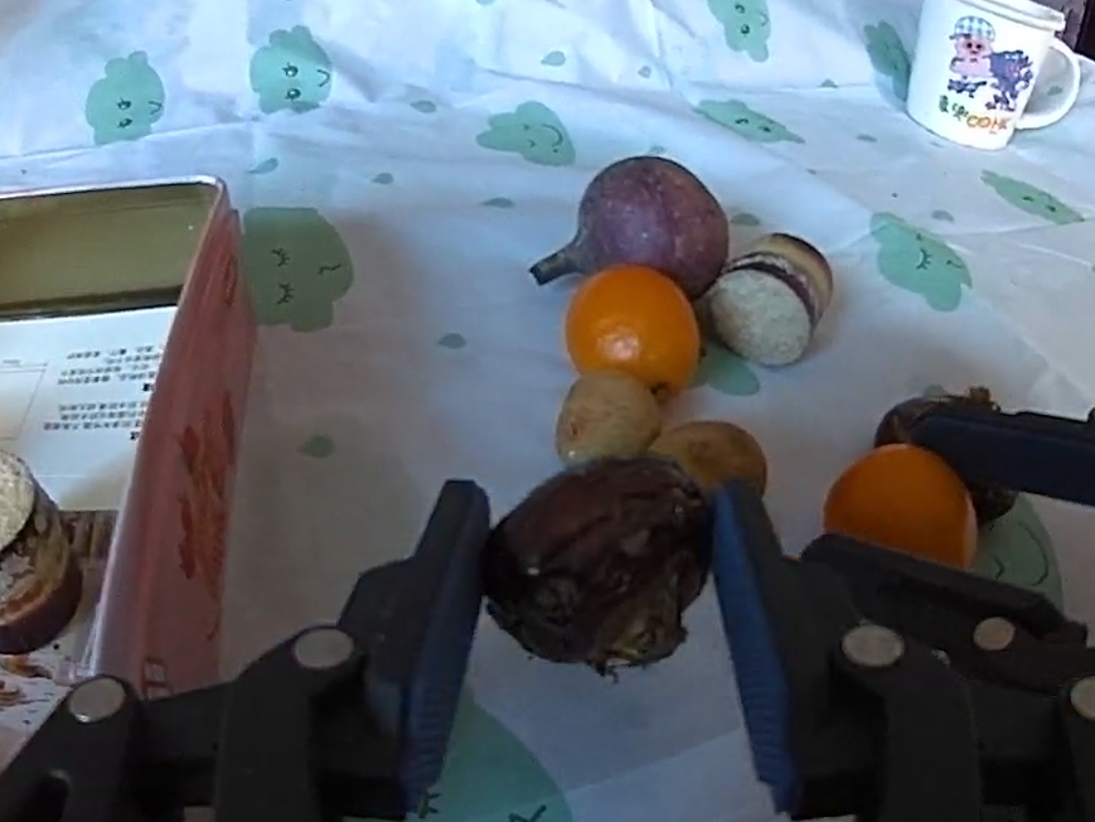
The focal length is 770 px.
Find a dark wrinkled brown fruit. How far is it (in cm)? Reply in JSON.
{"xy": [600, 560], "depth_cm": 10.3}
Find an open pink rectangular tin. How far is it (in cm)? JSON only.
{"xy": [203, 440], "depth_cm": 14.6}
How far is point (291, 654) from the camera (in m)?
0.074
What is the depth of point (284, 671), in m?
0.071
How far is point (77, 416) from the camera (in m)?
0.175
